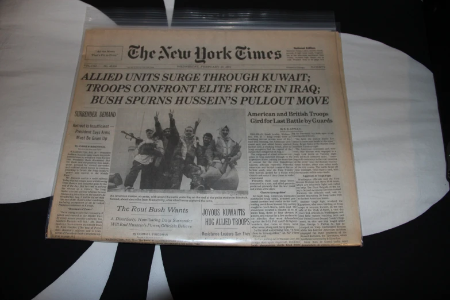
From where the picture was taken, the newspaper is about 0.455 m away.
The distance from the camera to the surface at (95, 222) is 0.427 m.
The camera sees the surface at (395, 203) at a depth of 0.442 m.
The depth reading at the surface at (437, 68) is 0.489 m.
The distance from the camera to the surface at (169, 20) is 0.507 m.
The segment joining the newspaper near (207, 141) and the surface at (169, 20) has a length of 0.179 m.
